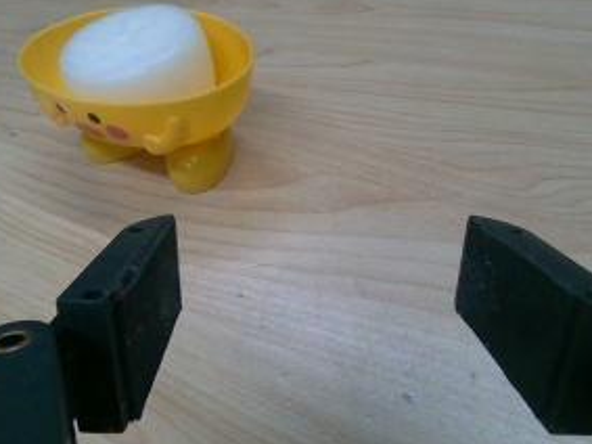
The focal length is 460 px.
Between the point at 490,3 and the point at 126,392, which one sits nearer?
the point at 126,392

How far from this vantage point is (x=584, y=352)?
6.9 centimetres

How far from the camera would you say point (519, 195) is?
193mm

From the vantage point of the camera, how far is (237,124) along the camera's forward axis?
248 mm

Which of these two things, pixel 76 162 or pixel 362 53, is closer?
pixel 76 162

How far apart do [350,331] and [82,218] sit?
0.458 feet

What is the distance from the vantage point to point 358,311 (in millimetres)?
168

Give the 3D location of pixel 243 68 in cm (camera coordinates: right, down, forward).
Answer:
(-2.1, -6.1, 18.0)

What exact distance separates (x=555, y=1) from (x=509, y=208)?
0.179m

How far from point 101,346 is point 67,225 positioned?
17.1 centimetres

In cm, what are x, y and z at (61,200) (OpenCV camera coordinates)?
(-11.9, -1.1, 22.7)

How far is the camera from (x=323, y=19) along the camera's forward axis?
310 millimetres

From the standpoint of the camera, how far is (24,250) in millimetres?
208

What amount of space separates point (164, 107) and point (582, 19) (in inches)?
9.83

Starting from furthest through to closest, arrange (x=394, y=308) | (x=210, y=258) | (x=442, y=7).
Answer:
(x=442, y=7), (x=210, y=258), (x=394, y=308)

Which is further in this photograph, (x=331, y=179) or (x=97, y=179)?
(x=97, y=179)

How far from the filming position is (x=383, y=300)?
0.554 ft

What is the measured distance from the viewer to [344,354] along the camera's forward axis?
0.157 metres

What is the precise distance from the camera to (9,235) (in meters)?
0.215

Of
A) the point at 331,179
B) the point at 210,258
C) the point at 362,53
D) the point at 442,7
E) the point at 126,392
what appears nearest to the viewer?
the point at 126,392

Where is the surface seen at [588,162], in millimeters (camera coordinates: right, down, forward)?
(126, -26, 200)

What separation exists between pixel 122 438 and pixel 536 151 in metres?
0.205

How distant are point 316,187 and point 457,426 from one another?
113mm
